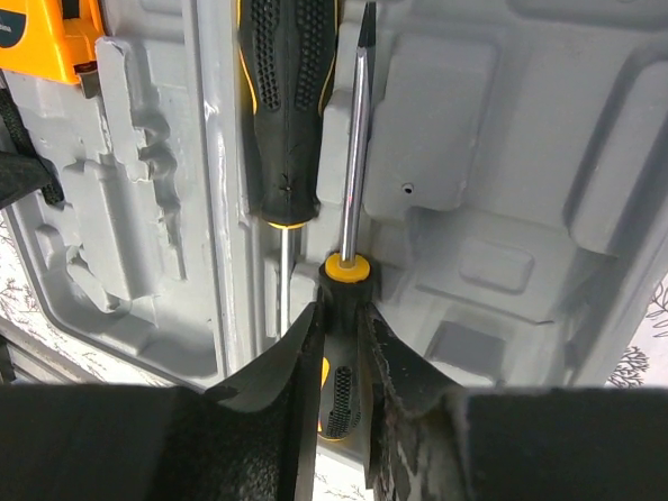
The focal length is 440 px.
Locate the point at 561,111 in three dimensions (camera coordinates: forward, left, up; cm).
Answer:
(10.3, -5.4, 3.3)

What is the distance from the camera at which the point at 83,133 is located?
0.168 m

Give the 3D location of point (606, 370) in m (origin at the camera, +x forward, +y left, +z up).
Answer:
(0.114, -0.072, -0.032)

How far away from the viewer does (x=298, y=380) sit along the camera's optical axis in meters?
0.083

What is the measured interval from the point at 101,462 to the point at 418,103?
10.4 centimetres

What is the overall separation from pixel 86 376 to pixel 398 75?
302 mm

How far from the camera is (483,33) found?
0.104 meters

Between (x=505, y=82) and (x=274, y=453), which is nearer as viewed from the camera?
(x=274, y=453)

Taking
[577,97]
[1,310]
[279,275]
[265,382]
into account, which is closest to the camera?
[265,382]

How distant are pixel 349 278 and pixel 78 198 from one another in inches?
4.94

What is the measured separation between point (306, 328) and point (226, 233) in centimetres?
5.4

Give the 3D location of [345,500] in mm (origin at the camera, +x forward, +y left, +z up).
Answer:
(238, -6, -137)

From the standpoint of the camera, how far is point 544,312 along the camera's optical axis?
0.131 meters

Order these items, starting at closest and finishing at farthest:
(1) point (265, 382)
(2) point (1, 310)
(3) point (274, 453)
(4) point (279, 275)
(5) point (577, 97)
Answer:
(3) point (274, 453)
(1) point (265, 382)
(5) point (577, 97)
(4) point (279, 275)
(2) point (1, 310)

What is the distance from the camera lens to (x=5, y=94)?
7.13 inches

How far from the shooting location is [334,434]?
168mm

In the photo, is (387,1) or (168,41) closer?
(387,1)

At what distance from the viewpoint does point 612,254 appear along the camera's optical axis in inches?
4.19

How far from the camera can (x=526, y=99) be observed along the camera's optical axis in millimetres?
105

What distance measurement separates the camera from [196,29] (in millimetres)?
119

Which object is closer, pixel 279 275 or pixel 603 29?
pixel 603 29

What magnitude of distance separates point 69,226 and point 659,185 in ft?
0.758

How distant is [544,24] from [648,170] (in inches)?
1.60
